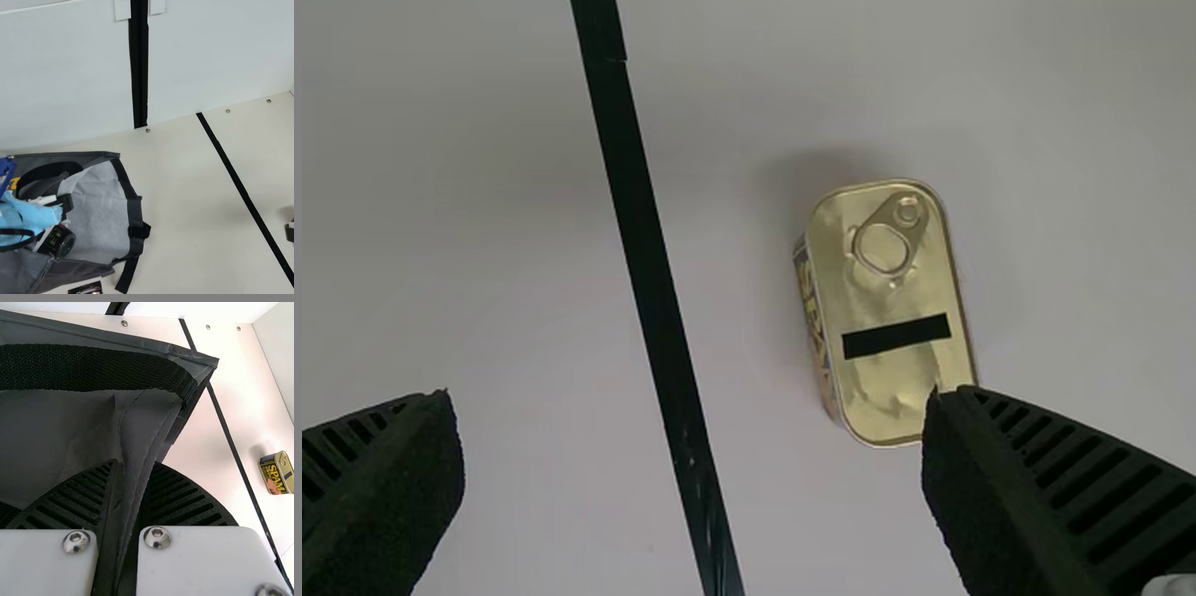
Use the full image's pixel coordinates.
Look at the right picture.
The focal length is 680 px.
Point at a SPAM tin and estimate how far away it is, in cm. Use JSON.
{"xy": [896, 313], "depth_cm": 26.2}
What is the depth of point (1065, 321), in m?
0.31
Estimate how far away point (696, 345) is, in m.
0.30
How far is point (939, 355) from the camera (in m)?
0.26
